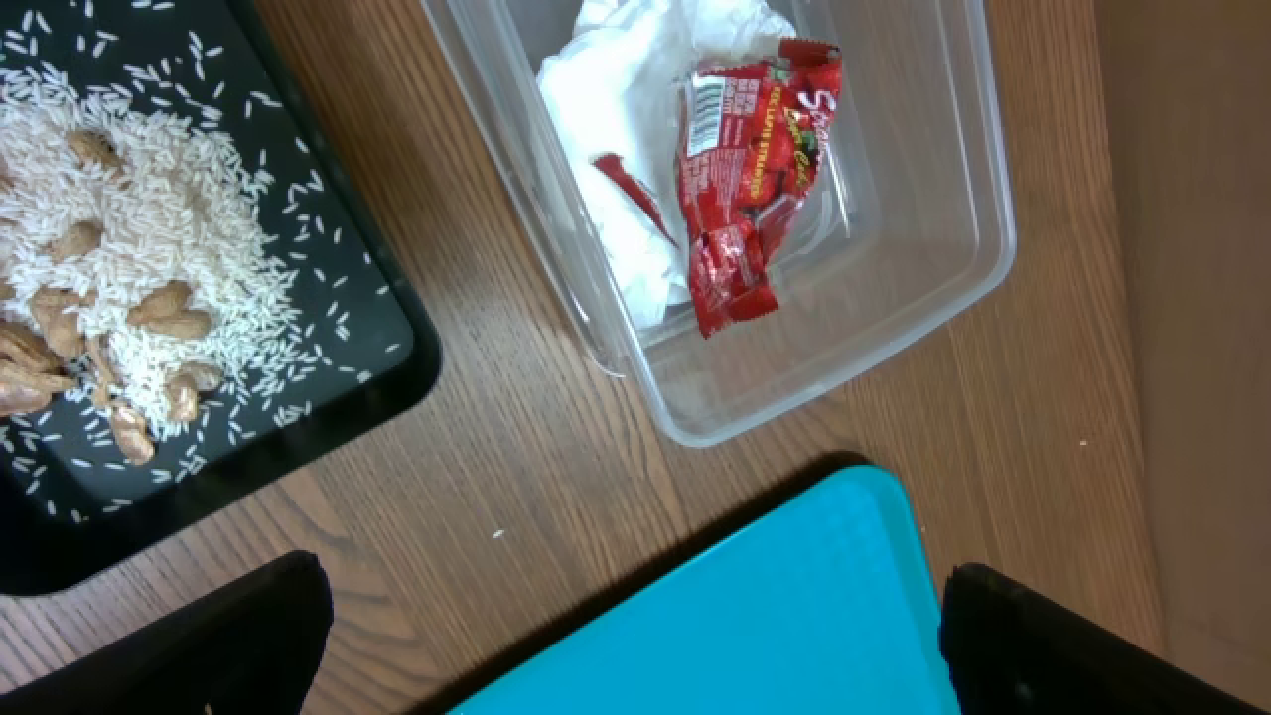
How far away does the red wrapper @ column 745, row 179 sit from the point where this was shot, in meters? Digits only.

0.283

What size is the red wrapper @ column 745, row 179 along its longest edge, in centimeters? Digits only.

12.3

